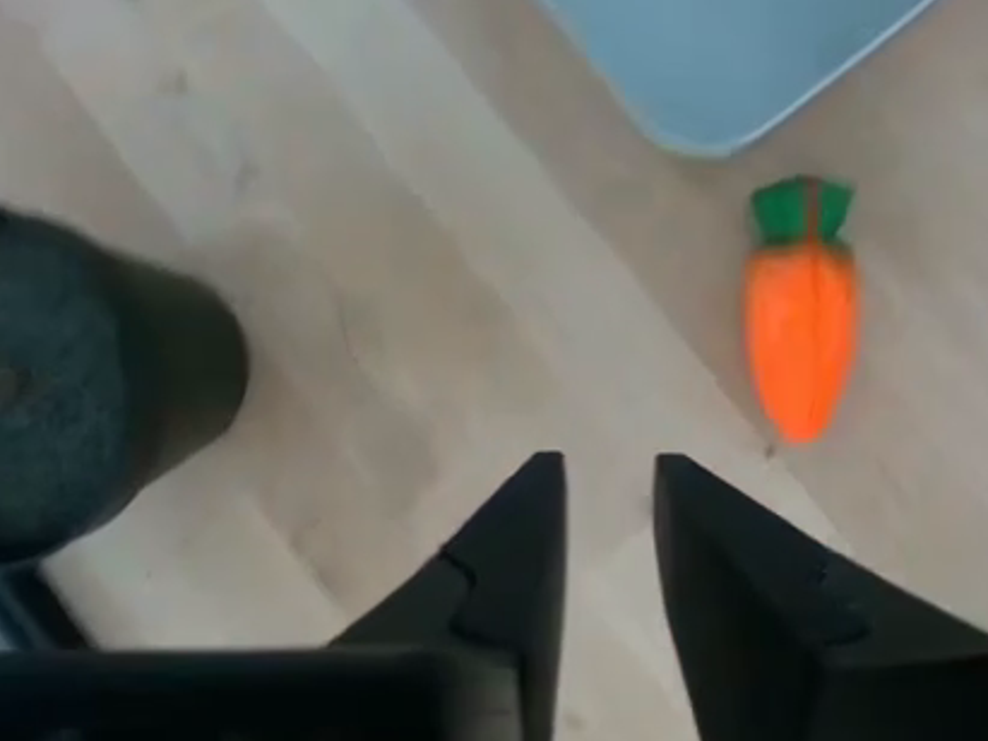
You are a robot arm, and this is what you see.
How far away along the pointing direction is the black pot at pixel (183, 354) from the gripper fingertips (metres)?
around 0.165 m
Which side would I find the black pot at pixel (183, 354) on relative to my fingers, left or right?
left
